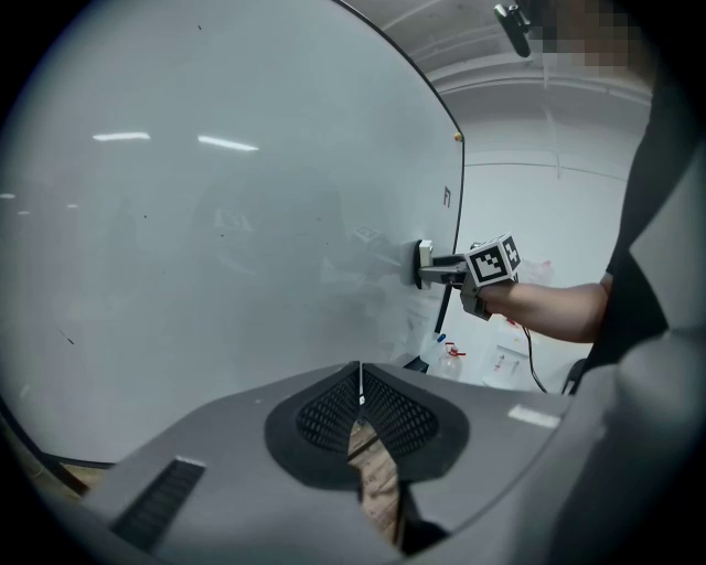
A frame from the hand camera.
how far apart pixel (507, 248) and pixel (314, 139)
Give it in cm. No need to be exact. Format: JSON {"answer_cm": 34}
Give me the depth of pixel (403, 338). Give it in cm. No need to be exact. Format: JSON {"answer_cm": 45}
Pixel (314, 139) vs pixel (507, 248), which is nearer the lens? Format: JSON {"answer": "pixel (314, 139)"}
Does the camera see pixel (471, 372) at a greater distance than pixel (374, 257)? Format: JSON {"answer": true}
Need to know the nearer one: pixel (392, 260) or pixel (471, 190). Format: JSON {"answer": "pixel (392, 260)"}
